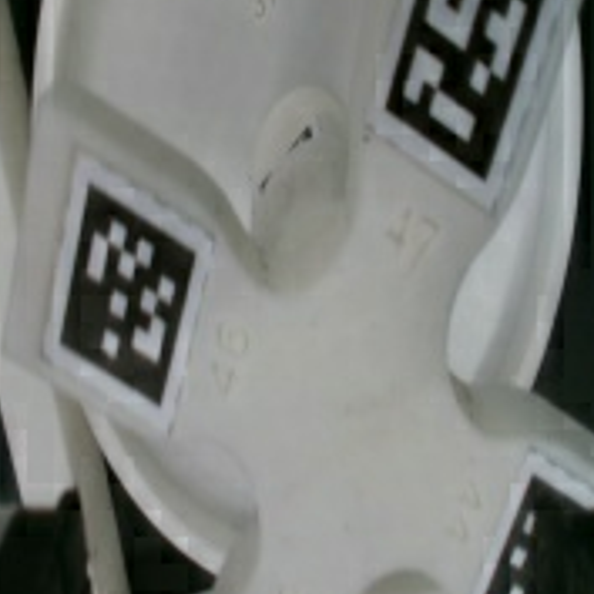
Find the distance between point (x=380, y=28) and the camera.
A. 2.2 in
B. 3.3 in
B. 3.3 in
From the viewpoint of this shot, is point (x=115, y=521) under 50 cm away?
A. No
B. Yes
B. Yes
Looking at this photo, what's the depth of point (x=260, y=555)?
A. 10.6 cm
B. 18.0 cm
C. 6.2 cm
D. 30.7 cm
A. 10.6 cm
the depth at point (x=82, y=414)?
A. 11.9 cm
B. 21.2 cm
B. 21.2 cm
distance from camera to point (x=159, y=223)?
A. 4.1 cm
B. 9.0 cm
B. 9.0 cm
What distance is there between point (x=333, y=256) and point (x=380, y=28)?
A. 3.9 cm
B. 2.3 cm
B. 2.3 cm
